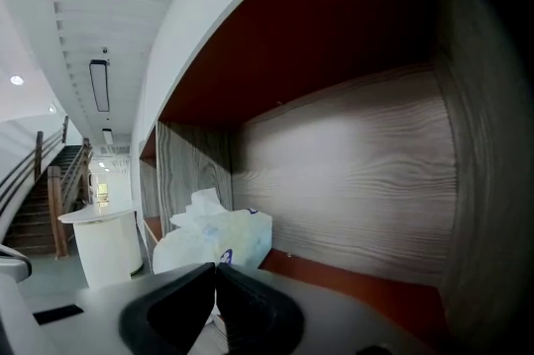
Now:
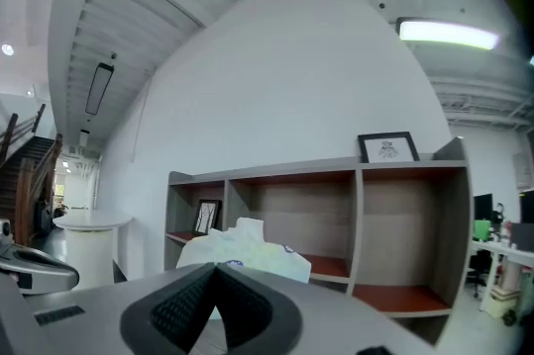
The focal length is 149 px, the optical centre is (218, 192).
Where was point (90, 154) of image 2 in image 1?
[121, 150]
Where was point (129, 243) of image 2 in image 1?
hidden
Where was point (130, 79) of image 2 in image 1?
[131, 67]
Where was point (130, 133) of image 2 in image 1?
[140, 120]
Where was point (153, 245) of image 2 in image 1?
hidden
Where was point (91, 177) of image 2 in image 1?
[128, 171]
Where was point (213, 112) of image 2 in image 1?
[184, 56]
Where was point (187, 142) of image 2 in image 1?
hidden
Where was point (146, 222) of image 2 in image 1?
hidden
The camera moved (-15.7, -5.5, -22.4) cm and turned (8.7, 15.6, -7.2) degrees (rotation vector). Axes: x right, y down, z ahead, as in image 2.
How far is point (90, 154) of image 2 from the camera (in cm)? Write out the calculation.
In image 1: (121, 150)
Lens distortion: too large to triangulate
Depth: about 358.9 cm
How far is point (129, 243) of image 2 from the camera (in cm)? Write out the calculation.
In image 1: hidden, so can't triangulate
Depth: about 124.4 cm
